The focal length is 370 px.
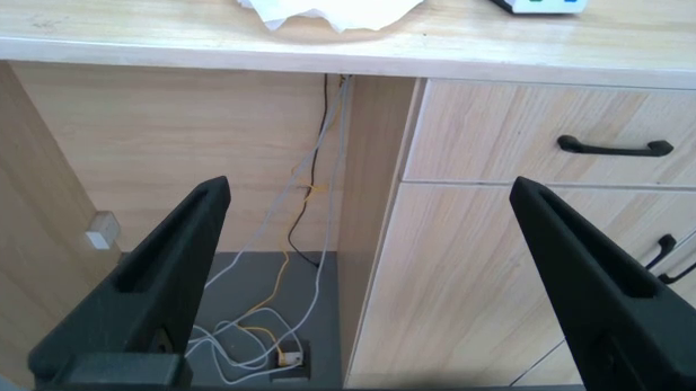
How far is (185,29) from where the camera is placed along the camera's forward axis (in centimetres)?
33.1

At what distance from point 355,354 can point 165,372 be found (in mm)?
791

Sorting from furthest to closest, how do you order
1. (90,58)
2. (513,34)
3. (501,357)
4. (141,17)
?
(501,357), (513,34), (141,17), (90,58)

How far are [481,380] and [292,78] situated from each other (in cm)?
90.2

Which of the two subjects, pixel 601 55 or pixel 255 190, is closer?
pixel 601 55

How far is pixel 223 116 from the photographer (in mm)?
912

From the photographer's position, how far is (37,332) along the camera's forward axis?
2.942 feet

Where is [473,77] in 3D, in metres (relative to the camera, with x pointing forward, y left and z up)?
(0.339, -0.115, 0.108)

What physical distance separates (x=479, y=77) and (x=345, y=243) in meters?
0.687

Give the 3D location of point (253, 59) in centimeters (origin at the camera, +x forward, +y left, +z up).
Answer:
(30.9, 8.0, 11.4)

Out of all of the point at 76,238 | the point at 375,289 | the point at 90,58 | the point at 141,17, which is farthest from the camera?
the point at 76,238

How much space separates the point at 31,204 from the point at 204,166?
401mm

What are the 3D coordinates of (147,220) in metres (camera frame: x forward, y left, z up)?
(1.185, 0.657, -0.082)

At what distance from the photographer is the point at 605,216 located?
52.4cm

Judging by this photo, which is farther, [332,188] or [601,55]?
[332,188]

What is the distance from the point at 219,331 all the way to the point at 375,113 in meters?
0.892

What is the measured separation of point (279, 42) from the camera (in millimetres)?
323

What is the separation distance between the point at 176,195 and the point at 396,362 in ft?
2.586

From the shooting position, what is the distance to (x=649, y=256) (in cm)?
62.3

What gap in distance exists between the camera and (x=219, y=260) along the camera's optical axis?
126.8 cm

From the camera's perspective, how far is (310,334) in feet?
3.707

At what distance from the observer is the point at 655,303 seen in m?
0.079

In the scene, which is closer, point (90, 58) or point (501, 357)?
point (90, 58)
